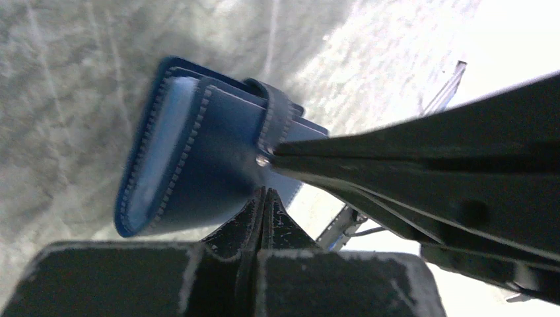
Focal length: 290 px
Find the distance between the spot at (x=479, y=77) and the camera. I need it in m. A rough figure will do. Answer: Depth: 0.55 metres.
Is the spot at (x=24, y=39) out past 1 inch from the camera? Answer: yes
